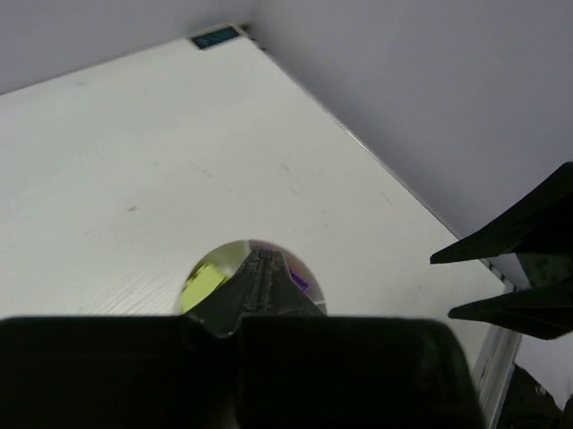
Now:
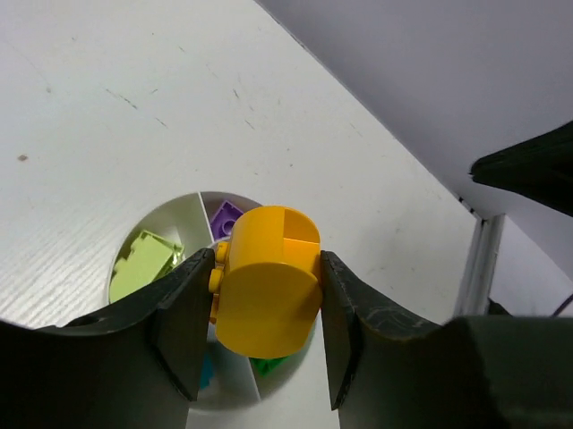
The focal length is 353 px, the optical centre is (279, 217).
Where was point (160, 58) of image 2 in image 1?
[231, 140]
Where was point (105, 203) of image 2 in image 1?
[181, 243]
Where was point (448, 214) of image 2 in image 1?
[474, 278]
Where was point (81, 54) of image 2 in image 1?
[177, 138]
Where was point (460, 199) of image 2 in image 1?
[490, 266]
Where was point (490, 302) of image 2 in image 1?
[514, 367]
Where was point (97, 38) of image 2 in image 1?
[189, 127]
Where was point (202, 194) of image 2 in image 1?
[250, 241]
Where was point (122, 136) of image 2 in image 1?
[198, 196]
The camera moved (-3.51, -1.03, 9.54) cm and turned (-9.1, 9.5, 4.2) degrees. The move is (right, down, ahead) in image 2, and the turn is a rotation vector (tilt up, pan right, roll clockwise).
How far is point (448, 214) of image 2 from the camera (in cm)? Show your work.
Same point in image 1: (474, 278)
Lens distortion: small
Corrected for the turn = (474, 278) rotated by (9.1, -9.5, -4.2) degrees = (403, 208)
Parallax in x = 403 - 448 = -45 px
Pixels from centre = 403 - 279 = 124 px
Depth = (focal length × move right - pixels from centre × move ahead) / parallax = (353 × (-3.51) - 124 × 9.54) / (-45) = (-1239.03 - 1182.96) / (-45) = -2421.99 / (-45) = 53.8 cm
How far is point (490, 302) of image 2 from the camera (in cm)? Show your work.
Same point in image 1: (514, 367)
Lens distortion: small
Corrected for the turn = (514, 367) rotated by (9.1, -9.5, -4.2) degrees = (436, 282)
Parallax in x = 436 - 490 = -54 px
Pixels from centre = 436 - 279 = 157 px
Depth = (focal length × move right - pixels from centre × move ahead) / parallax = (353 × (-3.51) - 157 × 9.54) / (-54) = (-1239.03 - 1497.78) / (-54) = -2736.81 / (-54) = 50.7 cm
